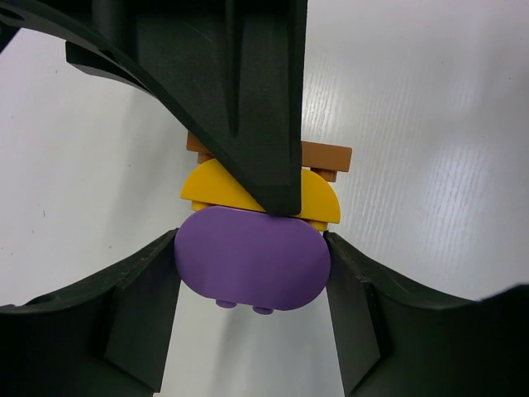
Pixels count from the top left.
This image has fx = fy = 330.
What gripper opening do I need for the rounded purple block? About 0.037 m.
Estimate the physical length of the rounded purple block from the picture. Estimated 0.062 m.
